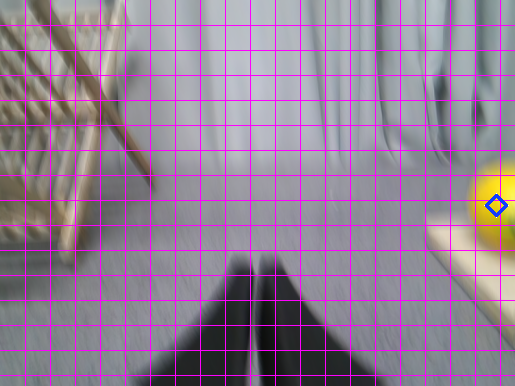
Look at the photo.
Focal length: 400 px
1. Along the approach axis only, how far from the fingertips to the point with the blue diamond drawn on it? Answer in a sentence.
Measured along the approach axis, the fingertips are short of the point with the blue diamond drawn on it by 0.184 meters.
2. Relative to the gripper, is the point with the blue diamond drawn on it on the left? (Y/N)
N
